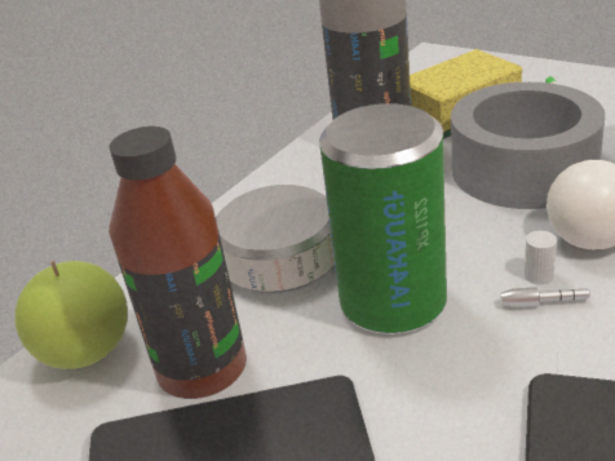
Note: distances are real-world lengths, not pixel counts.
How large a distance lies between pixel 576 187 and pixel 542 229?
0.193 feet

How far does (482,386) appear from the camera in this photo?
0.411 metres

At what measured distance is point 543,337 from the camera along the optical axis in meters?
0.435

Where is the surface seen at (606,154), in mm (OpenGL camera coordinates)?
(229, 58, -584)

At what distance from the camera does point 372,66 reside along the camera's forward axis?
564 mm

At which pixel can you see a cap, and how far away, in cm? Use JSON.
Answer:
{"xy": [540, 257], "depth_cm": 46.0}

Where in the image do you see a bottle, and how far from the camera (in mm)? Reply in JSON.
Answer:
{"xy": [173, 267], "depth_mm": 376}

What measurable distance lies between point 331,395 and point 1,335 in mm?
1539

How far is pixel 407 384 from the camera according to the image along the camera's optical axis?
0.418 metres

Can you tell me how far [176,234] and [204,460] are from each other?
0.375 ft

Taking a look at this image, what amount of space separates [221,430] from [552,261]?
0.726 ft

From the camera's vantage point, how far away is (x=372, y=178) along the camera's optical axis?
0.385 metres

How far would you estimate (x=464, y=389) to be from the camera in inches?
16.17

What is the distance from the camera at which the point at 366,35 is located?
0.550 metres

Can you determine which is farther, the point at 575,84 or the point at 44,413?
the point at 575,84

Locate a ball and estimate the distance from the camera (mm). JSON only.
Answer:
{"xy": [594, 204], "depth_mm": 458}

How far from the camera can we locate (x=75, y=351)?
43.0 cm

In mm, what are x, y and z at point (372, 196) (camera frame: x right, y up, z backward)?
(34, 17, -392)
